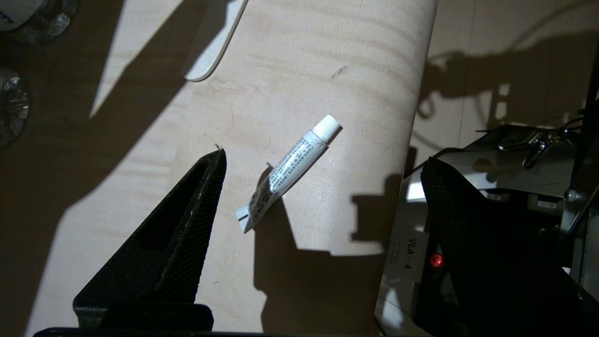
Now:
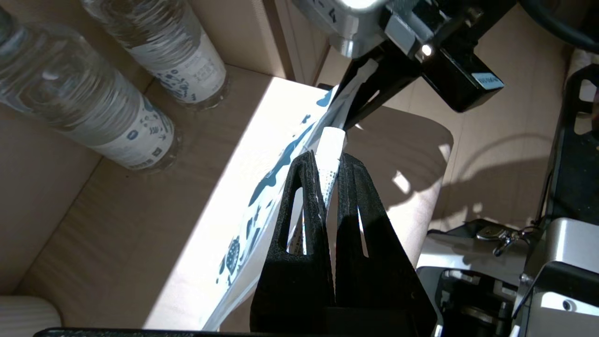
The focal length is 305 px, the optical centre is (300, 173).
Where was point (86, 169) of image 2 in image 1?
out of view
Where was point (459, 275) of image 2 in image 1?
[485, 195]
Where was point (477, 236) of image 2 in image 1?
[500, 146]
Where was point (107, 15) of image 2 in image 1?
out of view
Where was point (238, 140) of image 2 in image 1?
[99, 76]
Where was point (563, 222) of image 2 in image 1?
out of view
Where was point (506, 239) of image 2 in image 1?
[540, 144]
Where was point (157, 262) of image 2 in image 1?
[22, 273]
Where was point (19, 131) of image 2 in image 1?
out of view
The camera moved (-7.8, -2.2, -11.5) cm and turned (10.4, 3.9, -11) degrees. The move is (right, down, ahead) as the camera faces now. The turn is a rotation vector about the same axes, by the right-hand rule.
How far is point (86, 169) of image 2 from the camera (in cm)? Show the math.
In image 1: out of view, so can't triangulate
Depth ≈ 33.8 cm
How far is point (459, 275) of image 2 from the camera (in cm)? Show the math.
In image 1: (485, 195)
Lens distortion: small
With the camera's turn undone = (485, 195) rotated by (-10.4, -3.9, 11) degrees = (452, 283)
Parallax in y = 283 - 275 = 8 px, too small to triangulate
Depth ≈ 78.7 cm
